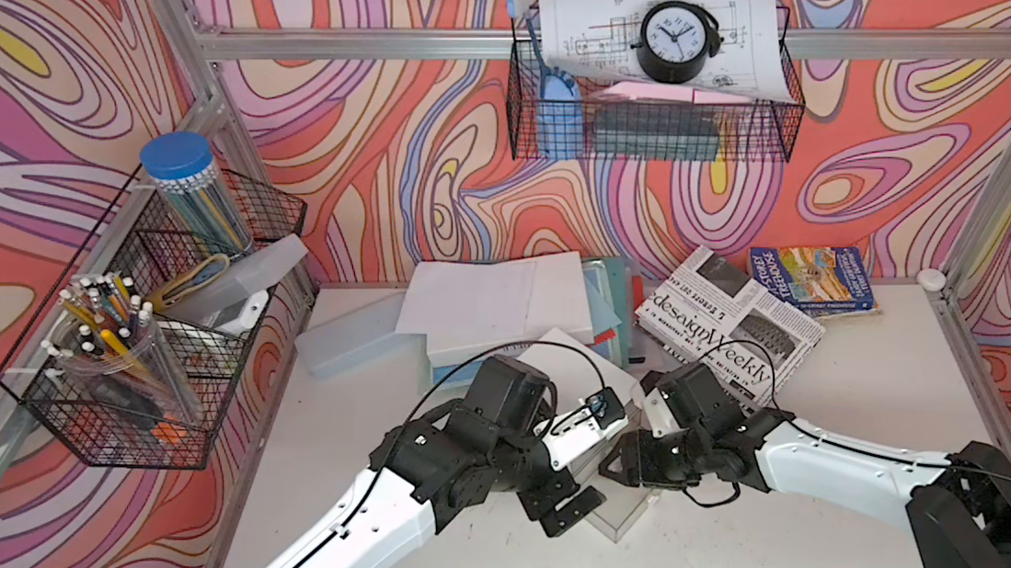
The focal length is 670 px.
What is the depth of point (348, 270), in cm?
124.3
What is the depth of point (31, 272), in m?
0.663
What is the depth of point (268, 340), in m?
1.145
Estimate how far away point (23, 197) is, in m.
0.655
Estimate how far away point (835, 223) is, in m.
1.177
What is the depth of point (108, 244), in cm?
74.5
